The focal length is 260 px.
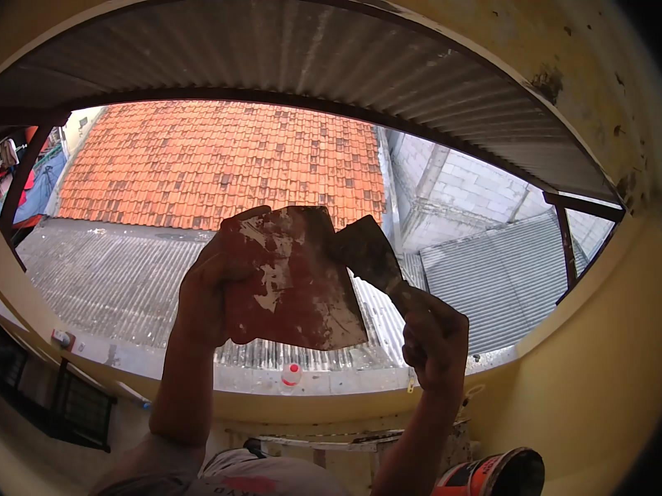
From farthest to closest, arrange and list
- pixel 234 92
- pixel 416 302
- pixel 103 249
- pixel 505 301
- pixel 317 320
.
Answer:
pixel 505 301, pixel 103 249, pixel 234 92, pixel 416 302, pixel 317 320

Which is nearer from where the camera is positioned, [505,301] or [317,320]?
[317,320]

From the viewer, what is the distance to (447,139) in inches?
47.09

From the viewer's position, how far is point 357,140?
5070 mm

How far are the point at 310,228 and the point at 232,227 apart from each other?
9.0 centimetres

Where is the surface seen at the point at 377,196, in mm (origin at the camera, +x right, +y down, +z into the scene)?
(907, -1002, 4848)

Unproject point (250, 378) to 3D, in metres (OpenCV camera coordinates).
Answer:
(-0.379, 0.641, 1.089)

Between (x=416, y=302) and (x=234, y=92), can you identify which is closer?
(x=416, y=302)

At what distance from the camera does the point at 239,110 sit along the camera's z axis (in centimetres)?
472.1

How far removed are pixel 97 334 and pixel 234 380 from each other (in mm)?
2112

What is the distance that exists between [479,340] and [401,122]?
4.017 m

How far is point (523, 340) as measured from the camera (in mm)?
1422

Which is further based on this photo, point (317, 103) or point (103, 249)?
point (103, 249)

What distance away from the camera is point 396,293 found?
290mm

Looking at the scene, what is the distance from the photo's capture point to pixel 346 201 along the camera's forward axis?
459.3cm

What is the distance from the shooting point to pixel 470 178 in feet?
13.323

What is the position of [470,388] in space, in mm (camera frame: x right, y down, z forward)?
(1163, 1136, 1633)

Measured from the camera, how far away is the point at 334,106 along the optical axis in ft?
3.495

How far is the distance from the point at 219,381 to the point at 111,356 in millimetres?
625

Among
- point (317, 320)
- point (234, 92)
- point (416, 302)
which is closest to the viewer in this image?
point (317, 320)

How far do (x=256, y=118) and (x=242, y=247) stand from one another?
5.453 meters

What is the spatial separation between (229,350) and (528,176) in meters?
2.931

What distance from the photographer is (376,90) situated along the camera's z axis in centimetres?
81.7
